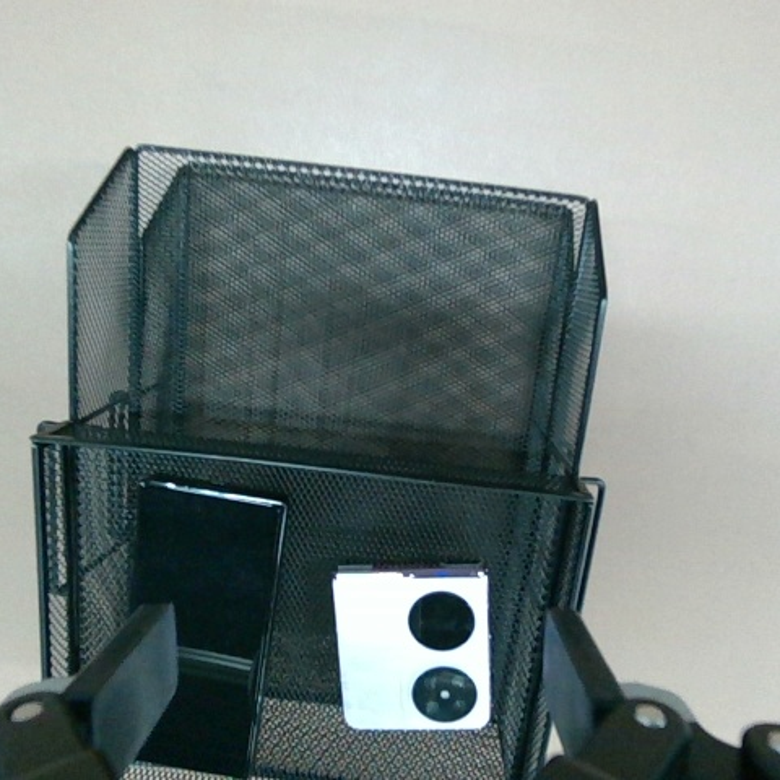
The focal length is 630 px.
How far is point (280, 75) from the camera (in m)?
0.380
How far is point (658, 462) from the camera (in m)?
0.429
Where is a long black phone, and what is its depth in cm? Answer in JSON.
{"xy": [207, 592], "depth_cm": 30.2}
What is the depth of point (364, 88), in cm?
38.2
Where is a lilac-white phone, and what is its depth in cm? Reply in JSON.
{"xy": [413, 647], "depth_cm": 30.1}
